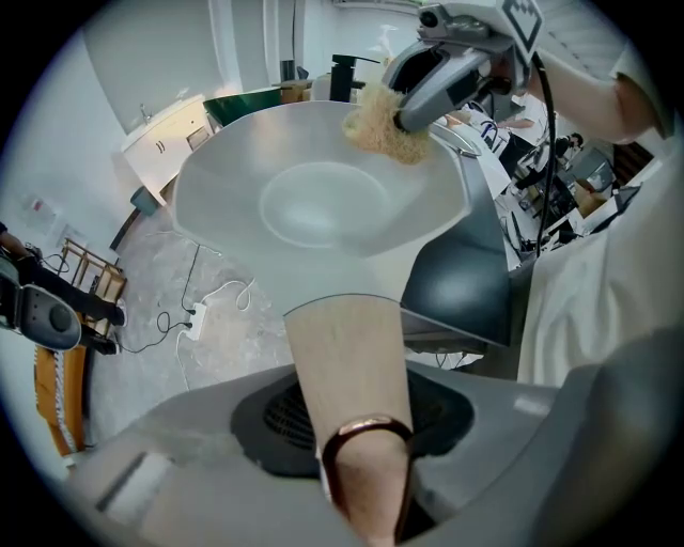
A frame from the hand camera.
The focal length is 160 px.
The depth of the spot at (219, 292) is 88.9cm.
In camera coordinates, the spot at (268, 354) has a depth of 83.3cm.
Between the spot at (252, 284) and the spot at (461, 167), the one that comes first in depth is the spot at (461, 167).
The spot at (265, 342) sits 85.0cm from the camera.
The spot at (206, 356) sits 75.1cm from the camera.
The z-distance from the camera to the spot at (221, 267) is 94.4cm.
